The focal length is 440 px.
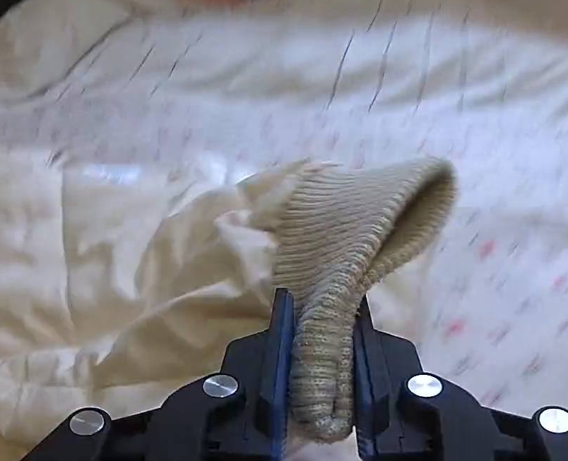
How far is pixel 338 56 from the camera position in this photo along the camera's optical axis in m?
0.565

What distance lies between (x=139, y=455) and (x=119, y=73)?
2.045ft

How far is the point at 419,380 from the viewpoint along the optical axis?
77 mm

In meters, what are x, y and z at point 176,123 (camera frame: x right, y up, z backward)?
(-0.127, 0.123, -0.491)

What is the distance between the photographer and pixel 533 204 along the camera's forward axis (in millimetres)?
342

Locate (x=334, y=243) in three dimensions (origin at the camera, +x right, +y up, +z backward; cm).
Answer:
(1.4, -0.4, -12.2)

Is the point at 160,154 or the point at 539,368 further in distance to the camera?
the point at 160,154

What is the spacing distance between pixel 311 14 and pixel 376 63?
24.1cm

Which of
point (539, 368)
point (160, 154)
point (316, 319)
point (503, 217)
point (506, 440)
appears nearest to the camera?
point (506, 440)

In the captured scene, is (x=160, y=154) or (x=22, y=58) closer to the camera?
(x=160, y=154)

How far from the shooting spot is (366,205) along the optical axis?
124mm

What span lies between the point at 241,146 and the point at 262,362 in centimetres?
37.9

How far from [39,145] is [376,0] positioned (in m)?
0.637

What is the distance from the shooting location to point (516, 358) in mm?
233

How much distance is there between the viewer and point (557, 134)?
44.4cm

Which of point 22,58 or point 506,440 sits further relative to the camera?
point 22,58

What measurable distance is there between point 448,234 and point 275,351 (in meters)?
0.268

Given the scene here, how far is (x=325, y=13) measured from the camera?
70.4 centimetres

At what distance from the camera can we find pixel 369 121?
0.480 meters

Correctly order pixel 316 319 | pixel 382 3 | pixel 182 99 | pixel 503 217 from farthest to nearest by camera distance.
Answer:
pixel 382 3
pixel 182 99
pixel 503 217
pixel 316 319

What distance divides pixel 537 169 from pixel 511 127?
3.93 inches

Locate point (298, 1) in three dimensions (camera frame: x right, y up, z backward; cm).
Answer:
(2.3, 43.5, -75.0)

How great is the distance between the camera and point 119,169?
41.3 cm
